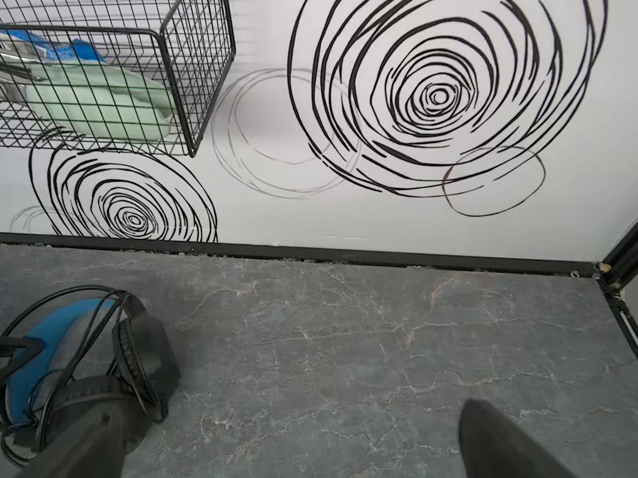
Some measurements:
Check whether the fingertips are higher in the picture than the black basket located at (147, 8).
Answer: no
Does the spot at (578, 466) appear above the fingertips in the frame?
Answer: no
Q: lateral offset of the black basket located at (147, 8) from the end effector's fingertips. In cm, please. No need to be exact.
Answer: left: 13 centimetres
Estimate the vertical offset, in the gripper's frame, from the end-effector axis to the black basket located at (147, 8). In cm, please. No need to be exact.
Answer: up: 10 centimetres
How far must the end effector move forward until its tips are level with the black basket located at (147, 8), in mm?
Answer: 335 millimetres
